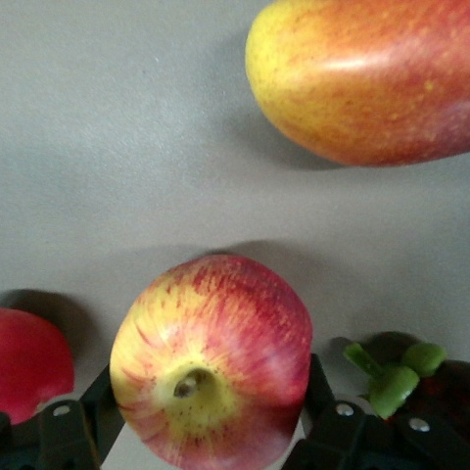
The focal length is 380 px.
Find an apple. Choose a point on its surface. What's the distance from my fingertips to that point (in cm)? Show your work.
Where the fingertips would meet: pixel (215, 382), depth ≈ 16.4 cm
Apple: pixel (211, 357), depth ≈ 11.9 cm
Ahead = object depth - fingertip depth = 11.9 - 16.4 = -4.5 cm
Right of the fingertips ≈ 0.2 cm
Down from the fingertips ≈ -2.5 cm
Total distance = √(ahead² + right² + down²) = √((-4.5)² + 0.2² + (-2.5)²) = 5.2 cm
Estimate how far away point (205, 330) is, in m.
0.119
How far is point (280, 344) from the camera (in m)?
0.121
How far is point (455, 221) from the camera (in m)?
0.159
